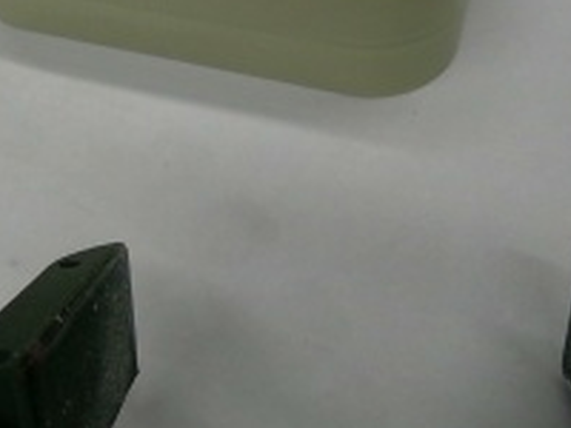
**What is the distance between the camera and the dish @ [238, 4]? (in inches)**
5.2in.

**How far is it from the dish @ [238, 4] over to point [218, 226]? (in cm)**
4.7cm.

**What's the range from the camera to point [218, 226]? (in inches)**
4.9in.

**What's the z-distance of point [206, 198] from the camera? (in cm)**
12.9cm.

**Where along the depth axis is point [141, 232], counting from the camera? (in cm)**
12.5cm.

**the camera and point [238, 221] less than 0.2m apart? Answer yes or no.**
Yes.

